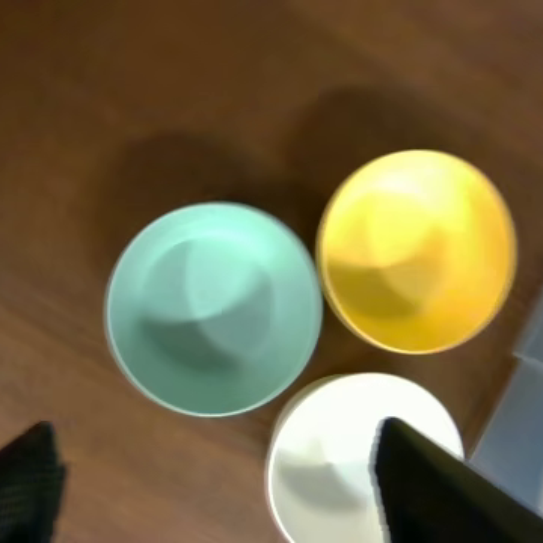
- the teal cup offset left or right of the fingertips: Left 0.6 cm.
- delta to the white bowl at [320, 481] (gripper frame): Right 6.5 cm / down 19.8 cm / forward 16.2 cm.
- axial distance tip to the teal cup: 20.8 cm.
